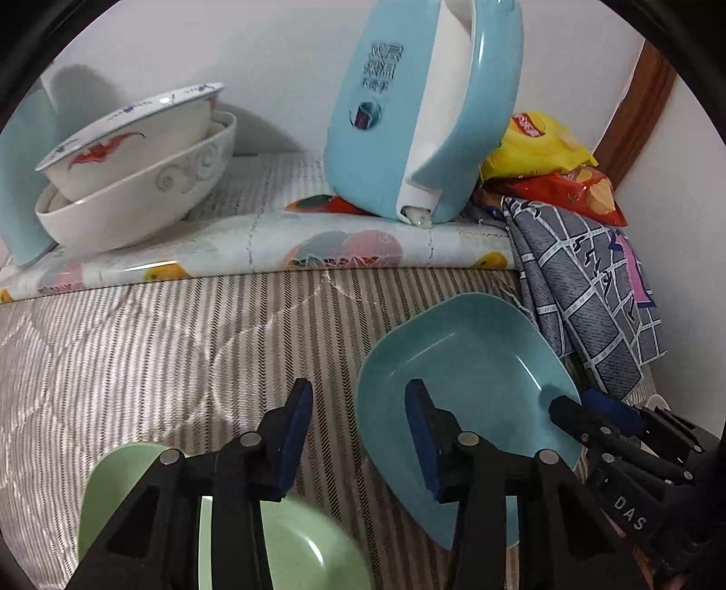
Between the fruit-print mat at pixel (272, 254) and the green plate at pixel (300, 545), the more distant from the lens is the fruit-print mat.
The blue kettle at pixel (422, 114) lies at a distance from the blue square plate at pixel (472, 377) of about 17 cm.
Point (228, 440) and the green plate at pixel (300, 545) are 7 cm apart.
Seen from the camera, the blue square plate at pixel (472, 377) lies at a depth of 16 cm.
From the viewpoint of this photo, the blue kettle at pixel (422, 114) is 14 cm away.
Of point (128, 296) and point (144, 414), the one in front from the camera's view is point (144, 414).
Taking depth into account, point (319, 321) and point (191, 336) are 8 cm apart.
